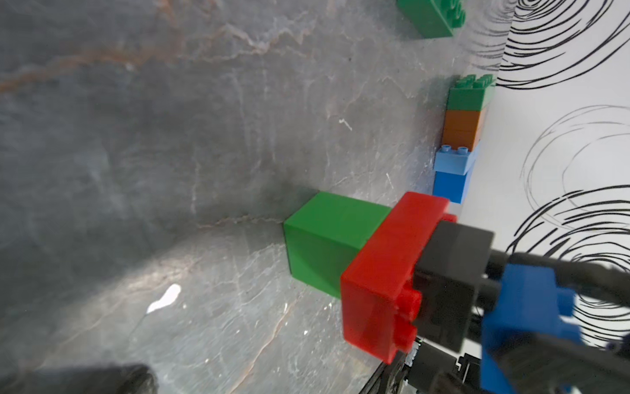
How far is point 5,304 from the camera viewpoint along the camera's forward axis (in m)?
0.06

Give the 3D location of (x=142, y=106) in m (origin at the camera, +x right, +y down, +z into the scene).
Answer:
(-0.044, -0.021, 0.072)

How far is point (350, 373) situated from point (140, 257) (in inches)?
9.55

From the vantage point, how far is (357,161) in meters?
0.18

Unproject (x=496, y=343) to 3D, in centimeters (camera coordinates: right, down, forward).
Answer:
(5.7, 4.4, 9.3)

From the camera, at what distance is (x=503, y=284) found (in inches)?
4.17

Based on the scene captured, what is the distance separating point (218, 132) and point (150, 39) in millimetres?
29

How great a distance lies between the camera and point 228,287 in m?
0.11

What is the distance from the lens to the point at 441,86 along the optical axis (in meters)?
0.29

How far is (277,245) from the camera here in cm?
13.0

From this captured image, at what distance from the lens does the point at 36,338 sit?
0.196 ft

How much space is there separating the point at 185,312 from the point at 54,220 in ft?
0.16

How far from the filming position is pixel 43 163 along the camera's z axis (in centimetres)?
5.7

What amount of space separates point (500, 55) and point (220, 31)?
2.011 feet

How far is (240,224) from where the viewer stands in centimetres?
10.8

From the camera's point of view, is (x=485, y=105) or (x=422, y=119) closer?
(x=422, y=119)

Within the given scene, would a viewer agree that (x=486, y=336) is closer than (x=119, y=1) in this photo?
No

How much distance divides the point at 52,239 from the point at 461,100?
13.48 inches

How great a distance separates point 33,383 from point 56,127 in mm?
57

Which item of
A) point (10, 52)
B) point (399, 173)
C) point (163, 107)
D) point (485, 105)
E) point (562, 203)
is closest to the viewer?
point (10, 52)

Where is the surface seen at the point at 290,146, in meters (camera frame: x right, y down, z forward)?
(-0.011, -0.020, 0.124)

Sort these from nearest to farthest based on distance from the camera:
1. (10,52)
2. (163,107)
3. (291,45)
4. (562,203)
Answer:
(10,52), (163,107), (291,45), (562,203)

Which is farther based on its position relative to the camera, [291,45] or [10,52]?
[291,45]
